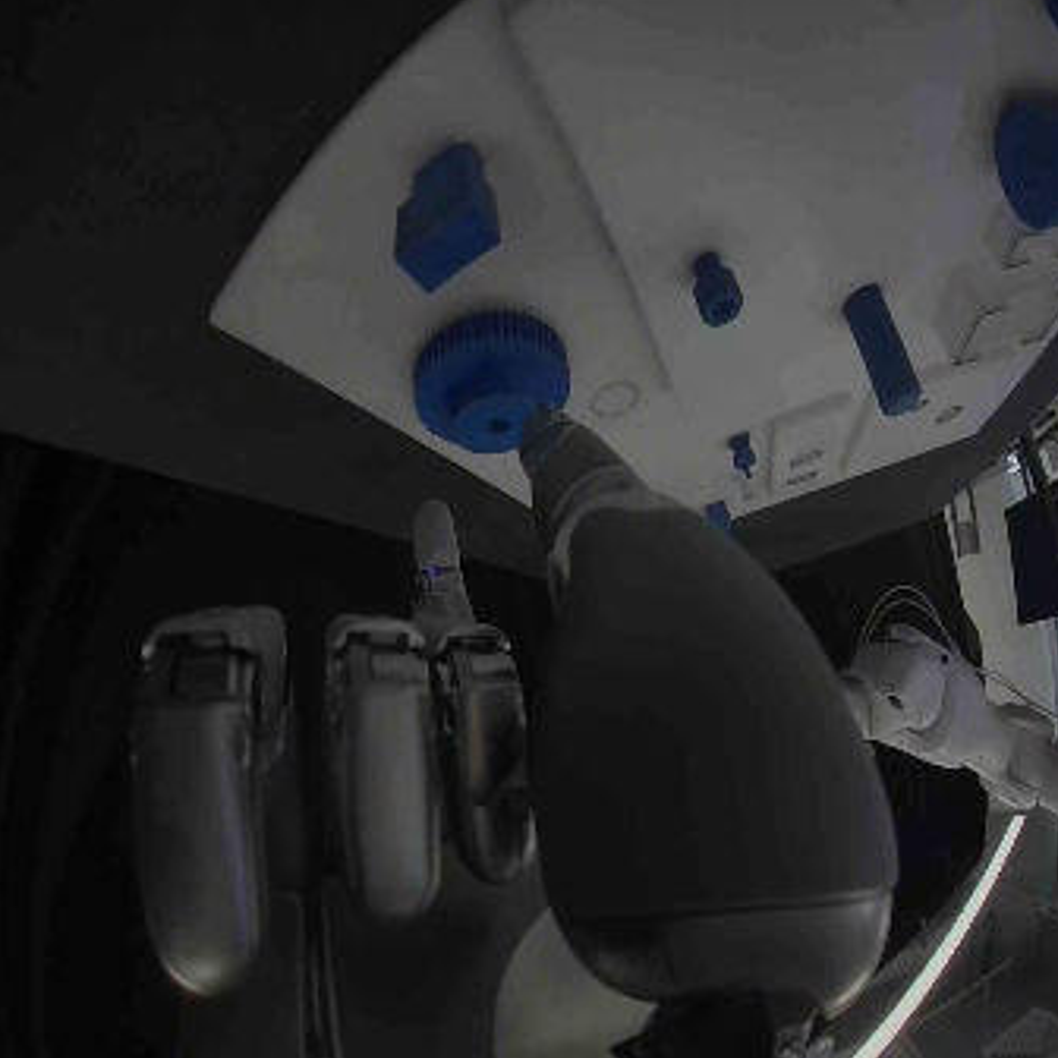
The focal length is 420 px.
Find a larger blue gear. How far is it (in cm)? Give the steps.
Location: (477, 382)
Opposite edges: (491, 313), (491, 451)
Span in pixels = 451 - 313 = 138 px
True span ~ 4.6 cm
Depth = focal length * true span / span in pixels = 420 * 4.6 / 138 = 14.0 cm
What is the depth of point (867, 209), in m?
0.09
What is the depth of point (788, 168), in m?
0.08
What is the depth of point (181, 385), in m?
0.13
